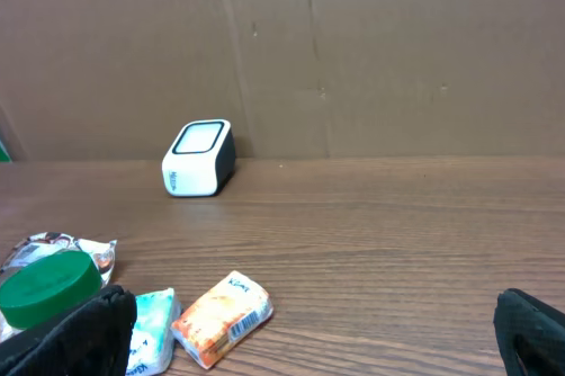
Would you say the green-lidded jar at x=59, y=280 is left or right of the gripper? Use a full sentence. The green-lidded jar at x=59, y=280 lies to the gripper's left.
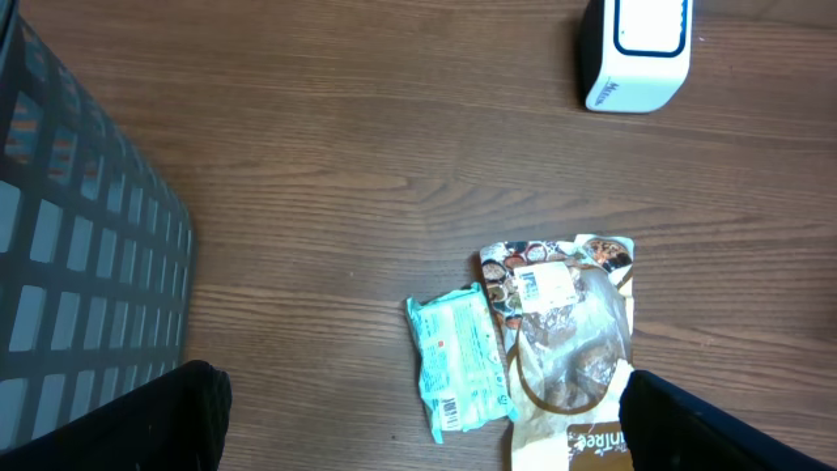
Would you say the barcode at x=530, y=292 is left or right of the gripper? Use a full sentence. The barcode at x=530, y=292 lies to the gripper's right.
